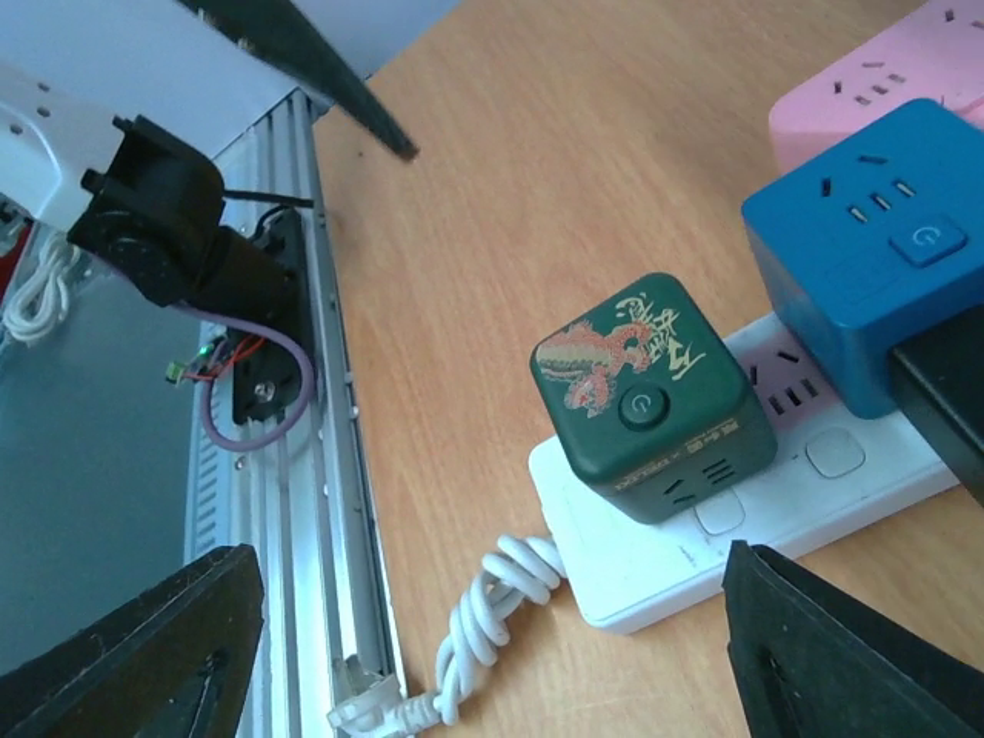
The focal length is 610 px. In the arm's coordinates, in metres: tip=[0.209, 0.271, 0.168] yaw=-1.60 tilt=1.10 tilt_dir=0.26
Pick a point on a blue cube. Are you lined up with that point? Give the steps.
Blue cube: at (869, 262)
Going straight down, the gripper lands at: (715, 673)
Error right in the image ~ 0.077 m
Error up in the image ~ 0.085 m
Image right, in the arm's axes = (cos(yaw), sin(yaw)) = (cos(-1.60), sin(-1.60)) = (-0.029, -1.000)
Image up, in the arm's axes = (-sin(yaw), cos(yaw)) = (1.000, -0.029)
Move = error right * image right + error up * image up = 0.077 * (-0.029, -1.000) + 0.085 * (1.000, -0.029) = (0.083, -0.079) m
New position = tip + move = (0.209, 0.271) + (0.083, -0.079) = (0.292, 0.192) m
Distance to move = sqrt(0.083**2 + (-0.079)**2) = 0.115 m
Lined up (within 0.02 m)? 0.115 >= 0.02, so no
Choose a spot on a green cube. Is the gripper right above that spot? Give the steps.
Green cube: at (646, 400)
Going straight down, the gripper lands at: (715, 673)
Error right in the image ~ 0.012 m, after correcting for the viewing angle (in raw pixels, the point is left of the landing spot)
Error up in the image ~ 0.061 m
Image right, in the arm's axes = (cos(yaw), sin(yaw)) = (cos(-1.60), sin(-1.60)) = (-0.029, -1.000)
Image up, in the arm's axes = (-sin(yaw), cos(yaw)) = (1.000, -0.029)
Move = error right * image right + error up * image up = 0.012 * (-0.029, -1.000) + 0.061 * (1.000, -0.029) = (0.061, -0.014) m
New position = tip + move = (0.209, 0.271) + (0.061, -0.014) = (0.270, 0.257) m
Distance to move = sqrt(0.061**2 + (-0.014)**2) = 0.063 m
Lined up (within 0.02 m)? 0.063 >= 0.02, so no
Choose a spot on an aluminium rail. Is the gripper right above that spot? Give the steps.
Aluminium rail: at (329, 462)
Going straight down, the gripper lands at: (715, 673)
Error right in the image ~ -0.203 m
Error up in the image ~ 0.124 m
Image right, in the arm's axes = (cos(yaw), sin(yaw)) = (cos(-1.60), sin(-1.60)) = (-0.029, -1.000)
Image up, in the arm's axes = (-sin(yaw), cos(yaw)) = (1.000, -0.029)
Move = error right * image right + error up * image up = -0.203 * (-0.029, -1.000) + 0.124 * (1.000, -0.029) = (0.130, 0.199) m
New position = tip + move = (0.209, 0.271) + (0.130, 0.199) = (0.339, 0.470) m
Distance to move = sqrt(0.130**2 + 0.199**2) = 0.238 m
Lined up (within 0.02 m)? 0.238 >= 0.02, so no
